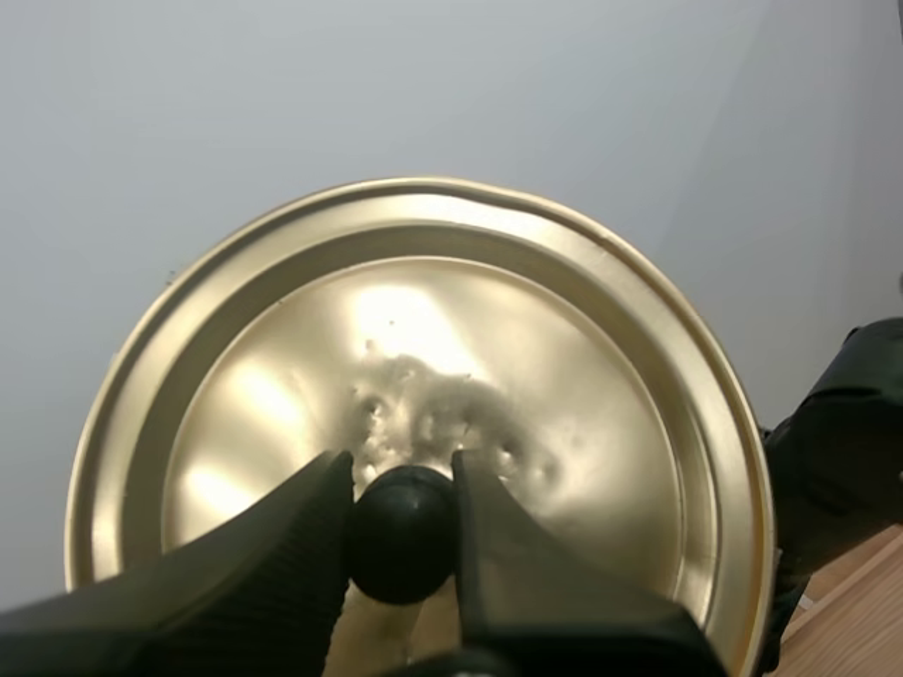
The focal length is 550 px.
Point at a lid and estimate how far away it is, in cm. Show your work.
Position in the image: (397, 320)
Endpoints: (114, 363), (759, 448)
Size in the image = sqrt((759 - 114)^2 + (448 - 363)^2) = 651 px
True size: about 16.0 cm
Depth = focal length * true size / size in the image = 550 * 16.0 / 651 = 13.5 cm
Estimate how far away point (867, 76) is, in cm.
57.7
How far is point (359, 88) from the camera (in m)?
0.421
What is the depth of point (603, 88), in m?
0.485
